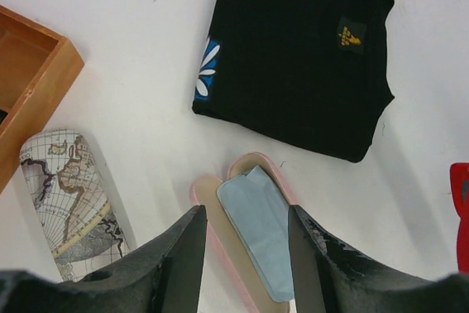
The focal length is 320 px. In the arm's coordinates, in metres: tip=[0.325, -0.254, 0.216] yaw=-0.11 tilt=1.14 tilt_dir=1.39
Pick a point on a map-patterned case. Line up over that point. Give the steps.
Map-patterned case: at (84, 236)
Spot straight below the gripper: (221, 232)
Error right in the image ≈ -0.121 m
Error up in the image ≈ -0.002 m
Image right, in the arm's axes = (cos(yaw), sin(yaw)) = (cos(-0.11), sin(-0.11)) = (0.994, -0.110)
Image up, in the arm's axes = (-sin(yaw), cos(yaw)) = (0.110, 0.994)
Move = error right * image right + error up * image up = -0.121 * (0.994, -0.110) + (-0.002) * (0.110, 0.994) = (-0.120, 0.011) m
New position = tip + move = (0.325, -0.254) + (-0.120, 0.011) = (0.205, -0.243) m
Length of the move = sqrt((-0.120)^2 + 0.011^2) = 0.121 m
Already lined up (within 0.02 m)? 0.121 >= 0.02, so no
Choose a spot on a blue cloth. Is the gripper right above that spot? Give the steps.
Blue cloth: at (254, 203)
Spot straight below the gripper: (221, 232)
Error right in the image ≈ 0.035 m
Error up in the image ≈ 0.032 m
Image right, in the arm's axes = (cos(yaw), sin(yaw)) = (cos(-0.11), sin(-0.11)) = (0.994, -0.110)
Image up, in the arm's axes = (-sin(yaw), cos(yaw)) = (0.110, 0.994)
Move = error right * image right + error up * image up = 0.035 * (0.994, -0.110) + 0.032 * (0.110, 0.994) = (0.038, 0.028) m
New position = tip + move = (0.325, -0.254) + (0.038, 0.028) = (0.363, -0.226) m
Length of the move = sqrt(0.038^2 + 0.028^2) = 0.047 m
Lined up (within 0.02 m)? 0.047 >= 0.02, so no
